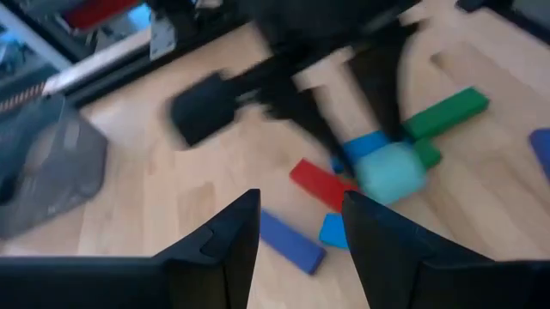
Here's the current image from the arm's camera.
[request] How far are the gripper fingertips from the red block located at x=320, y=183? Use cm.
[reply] roughly 15.6 centimetres
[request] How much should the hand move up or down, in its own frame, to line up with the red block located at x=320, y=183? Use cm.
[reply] 5.7 centimetres down
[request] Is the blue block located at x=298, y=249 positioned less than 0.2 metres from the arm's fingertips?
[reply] yes
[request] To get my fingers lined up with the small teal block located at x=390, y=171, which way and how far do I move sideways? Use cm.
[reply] 5.6 centimetres right
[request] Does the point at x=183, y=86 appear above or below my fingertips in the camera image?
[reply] above
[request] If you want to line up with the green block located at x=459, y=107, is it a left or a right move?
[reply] right
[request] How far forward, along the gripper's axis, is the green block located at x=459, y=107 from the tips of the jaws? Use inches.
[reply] roughly 6.2 inches
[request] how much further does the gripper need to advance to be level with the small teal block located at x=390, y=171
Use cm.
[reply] roughly 5.4 centimetres
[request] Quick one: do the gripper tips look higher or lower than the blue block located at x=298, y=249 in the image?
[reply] higher
